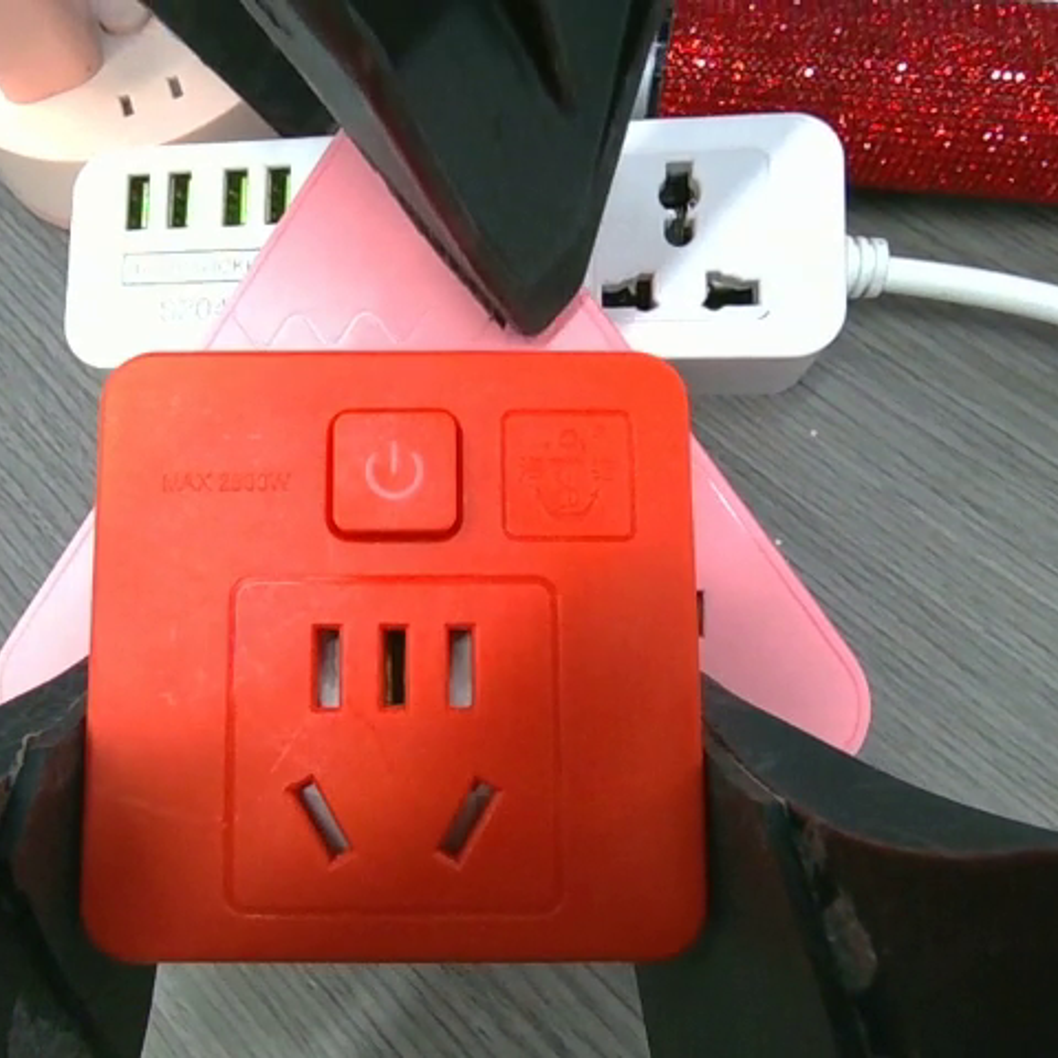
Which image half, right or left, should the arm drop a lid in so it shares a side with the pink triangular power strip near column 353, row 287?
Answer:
left
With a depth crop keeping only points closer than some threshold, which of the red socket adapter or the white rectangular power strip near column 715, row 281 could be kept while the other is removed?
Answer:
the red socket adapter
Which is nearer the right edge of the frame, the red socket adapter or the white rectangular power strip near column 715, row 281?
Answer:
the white rectangular power strip
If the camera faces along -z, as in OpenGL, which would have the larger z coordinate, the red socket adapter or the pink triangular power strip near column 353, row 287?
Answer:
the red socket adapter
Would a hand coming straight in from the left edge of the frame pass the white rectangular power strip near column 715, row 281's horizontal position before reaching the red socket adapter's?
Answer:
no
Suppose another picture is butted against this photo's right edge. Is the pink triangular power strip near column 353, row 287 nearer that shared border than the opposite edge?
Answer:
no
